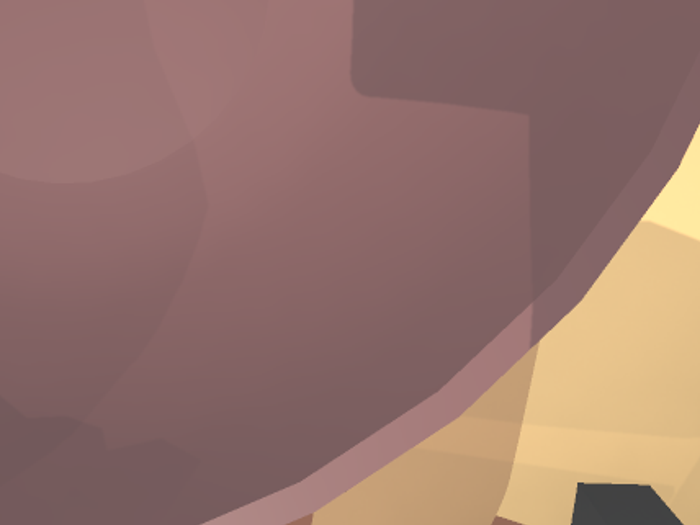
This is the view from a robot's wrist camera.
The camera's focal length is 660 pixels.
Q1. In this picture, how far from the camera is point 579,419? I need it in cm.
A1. ~12.5 cm

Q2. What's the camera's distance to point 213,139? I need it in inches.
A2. ~4.7 in

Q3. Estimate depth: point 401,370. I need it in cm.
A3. ~6.9 cm

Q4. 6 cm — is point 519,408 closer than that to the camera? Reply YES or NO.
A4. NO

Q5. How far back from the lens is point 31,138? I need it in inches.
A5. ~4.6 in

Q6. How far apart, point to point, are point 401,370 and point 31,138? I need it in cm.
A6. ~8.5 cm

